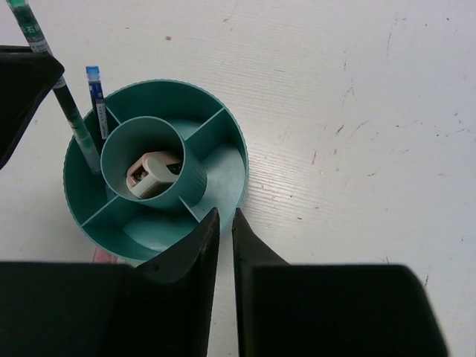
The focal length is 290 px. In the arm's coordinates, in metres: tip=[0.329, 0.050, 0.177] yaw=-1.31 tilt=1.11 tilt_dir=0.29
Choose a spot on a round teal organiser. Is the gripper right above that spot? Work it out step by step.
Round teal organiser: pixel (217, 176)
Going straight down, the gripper lands at: (240, 232)
Offset right in the picture ≈ -0.022 m
Offset up in the picture ≈ 0.054 m
Picture right, in the arm's axes = (cos(yaw), sin(yaw)) = (cos(-1.31), sin(-1.31)) = (0.258, -0.966)
Picture up, in the arm's axes = (-sin(yaw), cos(yaw)) = (0.966, 0.258)
Move = offset right * picture right + offset up * picture up = -0.022 * (0.258, -0.966) + 0.054 * (0.966, 0.258) = (0.046, 0.035) m
Goal = tip + move = (0.329, 0.050) + (0.046, 0.035) = (0.375, 0.085) m
Length of the move = sqrt(0.046^2 + 0.035^2) = 0.058 m
Lined up (within 0.02 m)? 0.058 >= 0.02, so no
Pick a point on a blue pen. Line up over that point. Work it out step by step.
Blue pen: pixel (91, 70)
Going straight down, the gripper lands at: (240, 232)
Offset right in the picture ≈ -0.110 m
Offset up in the picture ≈ 0.116 m
Picture right, in the arm's axes = (cos(yaw), sin(yaw)) = (cos(-1.31), sin(-1.31)) = (0.258, -0.966)
Picture up, in the arm's axes = (-sin(yaw), cos(yaw)) = (0.966, 0.258)
Move = offset right * picture right + offset up * picture up = -0.110 * (0.258, -0.966) + 0.116 * (0.966, 0.258) = (0.084, 0.136) m
Goal = tip + move = (0.329, 0.050) + (0.084, 0.136) = (0.413, 0.186) m
Length of the move = sqrt(0.084^2 + 0.136^2) = 0.160 m
Lined up already (within 0.02 m)? 0.160 >= 0.02, so no
